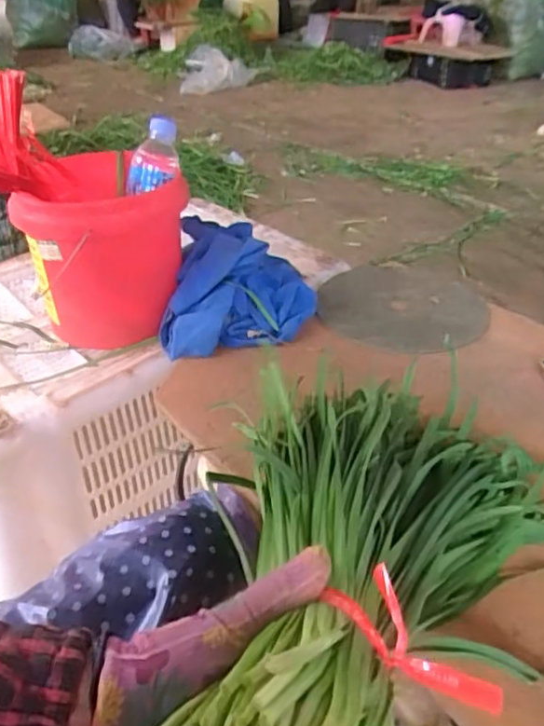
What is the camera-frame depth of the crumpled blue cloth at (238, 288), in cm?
76.0
